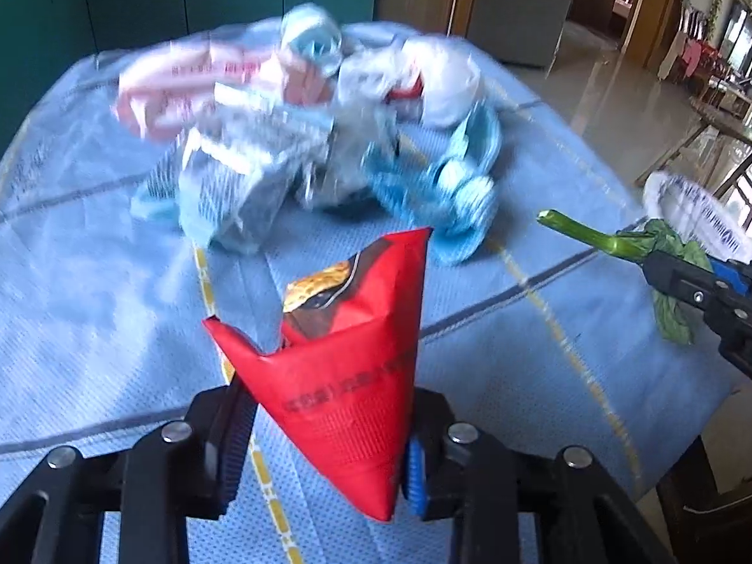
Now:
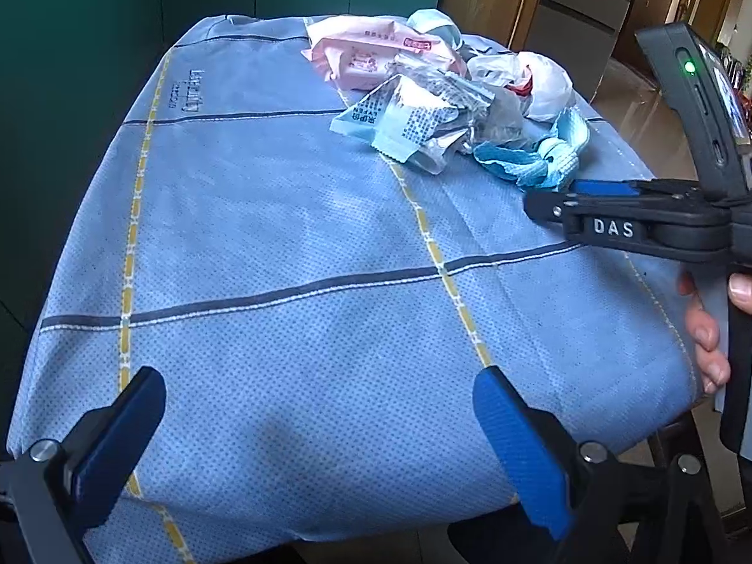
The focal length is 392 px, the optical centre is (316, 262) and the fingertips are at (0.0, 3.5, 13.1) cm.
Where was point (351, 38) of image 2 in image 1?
[156, 82]
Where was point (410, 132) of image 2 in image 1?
[204, 208]
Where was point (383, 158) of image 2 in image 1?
[189, 241]
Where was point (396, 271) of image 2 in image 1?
[173, 409]
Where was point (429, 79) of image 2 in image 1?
[225, 129]
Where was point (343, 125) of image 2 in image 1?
[142, 205]
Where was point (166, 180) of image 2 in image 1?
out of view
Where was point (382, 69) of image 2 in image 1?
[197, 113]
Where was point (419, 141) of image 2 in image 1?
[216, 218]
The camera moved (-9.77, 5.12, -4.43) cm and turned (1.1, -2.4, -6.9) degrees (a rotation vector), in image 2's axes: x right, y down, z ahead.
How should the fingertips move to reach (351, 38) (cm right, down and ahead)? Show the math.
Match in image 1: (156, 82)
Lens distortion: too large to triangulate
Depth by eye ≈ 24.9 cm
Right of the camera ≈ 2.5 cm
Down from the camera ≈ -16.1 cm
From the fingertips = (right, down, depth) − fingertips = (2.5, -16.1, 24.9) − (0.0, 3.5, 13.1) = (2.5, -19.6, 11.8) cm
Between the fingers? no
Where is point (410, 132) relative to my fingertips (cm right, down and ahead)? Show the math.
Match in image 1: (204, 208)
Lens distortion: small
Corrected for the turn = (204, 208) rotated by (-1.1, 2.4, 6.9) degrees = (229, 204)
Shift in x = 229 − 410 = -181 px
Pixels from centre = 229 − 316 = -87 px
Depth = (focal length × move right − pixels from centre × move ahead) / shift = (392 × (-9.77) − (-87) × (-4.43)) / (-181) = (-3829.84 − 385.41) / (-181) = -4215.25 / (-181) = 23.3 cm
Right of the camera ≈ 5.9 cm
Down from the camera ≈ -8.2 cm
From the fingertips = (right, down, depth) − fingertips = (5.9, -8.2, 23.3) − (0.0, 3.5, 13.1) = (5.9, -11.7, 10.2) cm
Between the fingers? no
